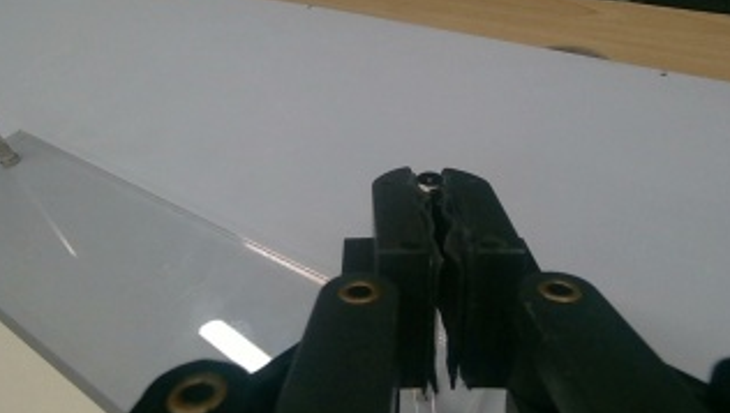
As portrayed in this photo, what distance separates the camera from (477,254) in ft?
0.255

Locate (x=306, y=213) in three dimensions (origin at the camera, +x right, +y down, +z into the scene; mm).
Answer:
(-22, 2, 186)

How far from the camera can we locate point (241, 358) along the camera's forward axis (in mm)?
145

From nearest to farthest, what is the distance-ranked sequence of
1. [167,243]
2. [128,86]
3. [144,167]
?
1. [167,243]
2. [144,167]
3. [128,86]

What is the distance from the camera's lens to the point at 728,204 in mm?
161

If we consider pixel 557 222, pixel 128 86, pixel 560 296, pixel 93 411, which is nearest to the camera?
pixel 560 296

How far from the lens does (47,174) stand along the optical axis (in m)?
0.227

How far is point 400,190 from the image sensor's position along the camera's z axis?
0.324 ft

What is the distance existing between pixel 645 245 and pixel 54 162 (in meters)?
0.245

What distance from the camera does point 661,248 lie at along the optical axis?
15.3cm

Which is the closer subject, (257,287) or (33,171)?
(257,287)

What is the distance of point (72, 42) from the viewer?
0.320 meters

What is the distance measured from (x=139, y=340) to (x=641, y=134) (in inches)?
7.55

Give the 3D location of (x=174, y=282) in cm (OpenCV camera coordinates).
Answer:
(-6.5, 2.6, 17.3)

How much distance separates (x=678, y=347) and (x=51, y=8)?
43.1cm

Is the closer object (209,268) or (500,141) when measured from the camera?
(209,268)

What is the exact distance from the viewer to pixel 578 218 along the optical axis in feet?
0.545

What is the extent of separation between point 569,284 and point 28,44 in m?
0.372

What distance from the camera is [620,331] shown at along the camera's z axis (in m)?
0.062

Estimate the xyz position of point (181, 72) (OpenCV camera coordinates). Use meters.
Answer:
(-0.099, -0.073, 0.272)

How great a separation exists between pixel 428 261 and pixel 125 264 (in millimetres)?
141

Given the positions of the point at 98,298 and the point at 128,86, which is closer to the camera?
the point at 98,298
